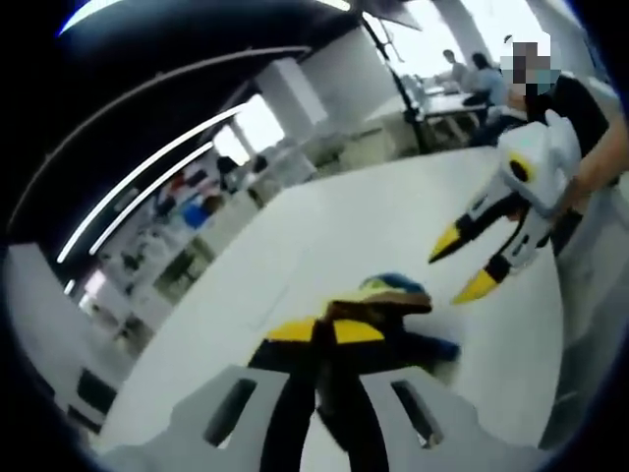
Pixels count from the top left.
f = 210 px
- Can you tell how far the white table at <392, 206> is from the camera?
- approx. 54 cm
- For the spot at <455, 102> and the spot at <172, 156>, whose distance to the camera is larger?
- the spot at <172, 156>
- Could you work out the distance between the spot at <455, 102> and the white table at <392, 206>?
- approx. 57 cm
